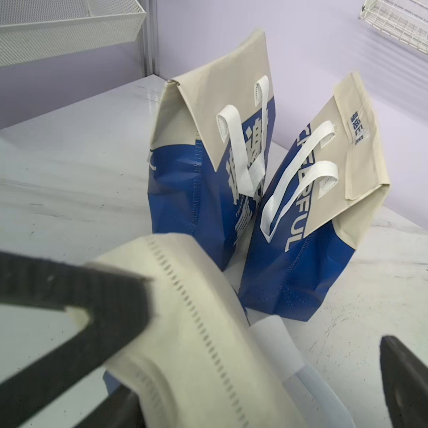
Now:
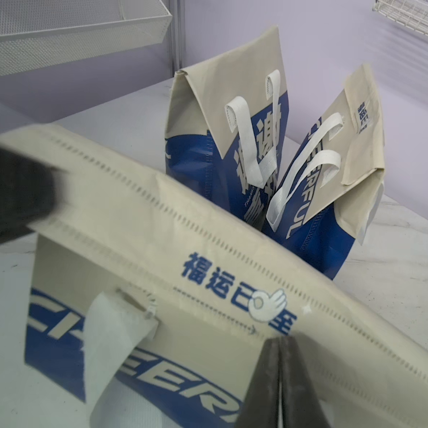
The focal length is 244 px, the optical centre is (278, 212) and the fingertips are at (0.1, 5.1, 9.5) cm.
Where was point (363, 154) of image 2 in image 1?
[364, 168]
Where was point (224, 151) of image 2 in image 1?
[217, 162]
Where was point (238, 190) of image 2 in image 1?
[230, 201]
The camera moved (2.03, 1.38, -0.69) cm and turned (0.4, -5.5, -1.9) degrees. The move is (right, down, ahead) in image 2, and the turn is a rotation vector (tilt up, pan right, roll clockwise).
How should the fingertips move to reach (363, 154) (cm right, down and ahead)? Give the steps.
In image 1: (364, 168)
Lens distortion: small
With the camera's turn undone = (364, 168) rotated by (-0.4, 5.5, 1.9) degrees = (393, 171)
Shift in x = 393 - 363 = 30 px
Pixels from centre = 393 - 278 = 115 px
Depth = (focal length * move right - pixels from centre * move ahead) / shift = (244 * 2.03 - 115 * (-0.69)) / 30 = (495.32 - (-79.35)) / 30 = 574.67 / 30 = 19.2 cm
Right of the camera ≈ 6.6 cm
Down from the camera ≈ -4.2 cm
Offset = (right, down, depth) - fingertips = (6.6, -4.2, 19.2) - (0.1, 5.1, 9.5) = (6.5, -9.3, 9.7) cm
If I closed now, would that point be between the fingertips? no
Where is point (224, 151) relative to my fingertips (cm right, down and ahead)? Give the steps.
In image 1: (217, 162)
Lens distortion: small
With the camera's turn undone = (217, 162) rotated by (-0.4, 5.5, 1.9) degrees = (243, 163)
Shift in x = 243 - 224 = 19 px
Pixels from centre = 243 - 278 = -35 px
Depth = (focal length * move right - pixels from centre * move ahead) / shift = (244 * 2.03 - (-35) * (-0.69)) / 19 = (495.32 - 24.15) / 19 = 471.17 / 19 = 24.8 cm
Right of the camera ≈ -5.5 cm
Down from the camera ≈ -5.8 cm
Offset = (right, down, depth) - fingertips = (-5.5, -5.8, 24.8) - (0.1, 5.1, 9.5) = (-5.6, -10.9, 15.3) cm
If I closed now, would that point be between the fingertips? no
